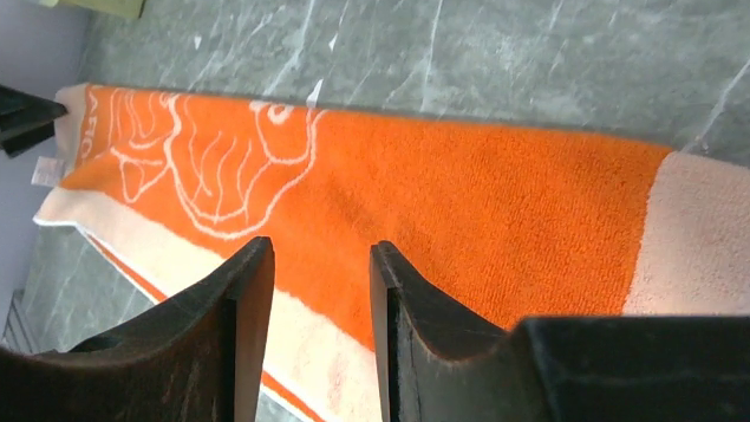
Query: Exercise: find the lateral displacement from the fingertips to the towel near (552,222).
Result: 88 mm right, more or less.
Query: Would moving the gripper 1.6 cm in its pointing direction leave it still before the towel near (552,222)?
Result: yep
